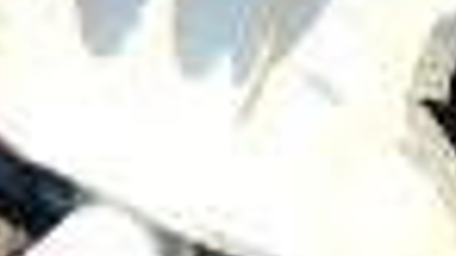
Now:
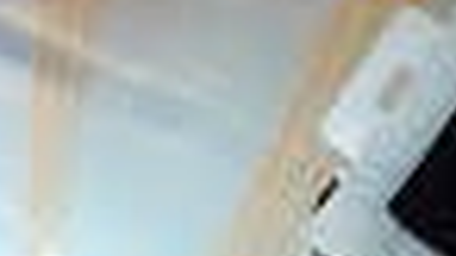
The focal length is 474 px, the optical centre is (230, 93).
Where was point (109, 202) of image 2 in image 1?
out of view
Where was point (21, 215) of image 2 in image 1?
out of view
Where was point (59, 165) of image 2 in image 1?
out of view
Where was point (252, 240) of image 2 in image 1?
out of view
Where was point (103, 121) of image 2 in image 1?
out of view
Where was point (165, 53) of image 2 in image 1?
out of view
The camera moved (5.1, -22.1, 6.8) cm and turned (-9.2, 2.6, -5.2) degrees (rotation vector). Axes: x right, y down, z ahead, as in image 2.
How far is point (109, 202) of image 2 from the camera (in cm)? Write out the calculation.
In image 1: out of view, so can't triangulate
Depth by eye ≈ 14.0 cm
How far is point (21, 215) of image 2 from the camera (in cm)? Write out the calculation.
In image 1: out of view, so can't triangulate
Depth by eye ≈ 15.9 cm
